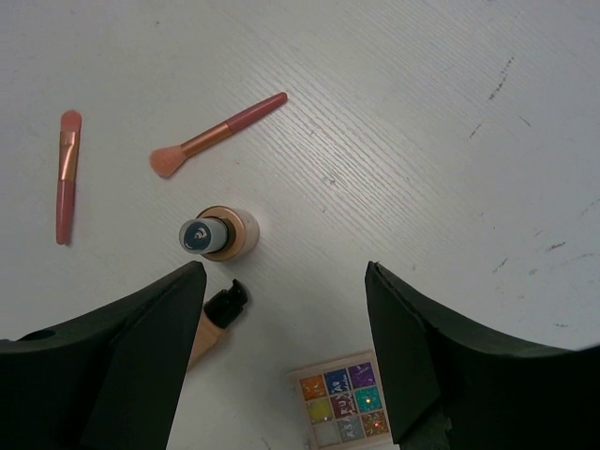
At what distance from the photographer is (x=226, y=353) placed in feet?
0.951

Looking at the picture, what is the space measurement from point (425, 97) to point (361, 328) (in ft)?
0.603

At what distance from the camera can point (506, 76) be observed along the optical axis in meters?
0.276

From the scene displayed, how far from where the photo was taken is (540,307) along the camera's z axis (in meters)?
0.278

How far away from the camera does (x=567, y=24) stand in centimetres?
27.4

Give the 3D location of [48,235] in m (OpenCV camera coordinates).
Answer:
(-0.205, 0.004, 0.296)

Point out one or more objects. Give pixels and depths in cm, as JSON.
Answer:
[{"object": "multicolour square compact", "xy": [343, 398], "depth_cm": 28.2}, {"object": "upright beige bottle", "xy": [216, 233], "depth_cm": 20.0}]

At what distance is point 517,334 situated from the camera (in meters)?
0.279

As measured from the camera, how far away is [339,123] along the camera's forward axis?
0.283 meters

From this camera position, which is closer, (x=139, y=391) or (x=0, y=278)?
(x=139, y=391)

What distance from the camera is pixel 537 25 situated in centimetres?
27.5

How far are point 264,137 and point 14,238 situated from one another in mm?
222

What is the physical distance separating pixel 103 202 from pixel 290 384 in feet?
0.683

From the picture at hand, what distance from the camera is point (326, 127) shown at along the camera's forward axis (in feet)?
0.930

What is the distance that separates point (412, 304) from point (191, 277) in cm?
7.7

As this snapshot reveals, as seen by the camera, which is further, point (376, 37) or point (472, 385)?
point (376, 37)

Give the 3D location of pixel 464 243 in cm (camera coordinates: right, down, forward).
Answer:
(12.6, 1.0, 28.0)

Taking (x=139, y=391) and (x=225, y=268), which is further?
(x=225, y=268)
